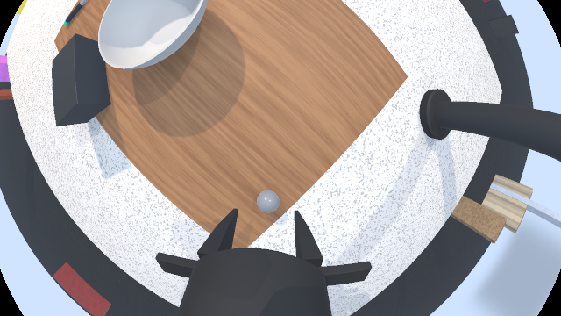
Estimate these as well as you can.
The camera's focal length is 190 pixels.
Measured from the camera, the point at <401, 169> is 10.6 inches away.
From the viewpoint of this photo, the box seen at <88, 88> is 5.9 inches away.
In the depth comparison of the ball seen at <267, 201> and the point at <352, 252>, the closer one is the ball seen at <267, 201>.
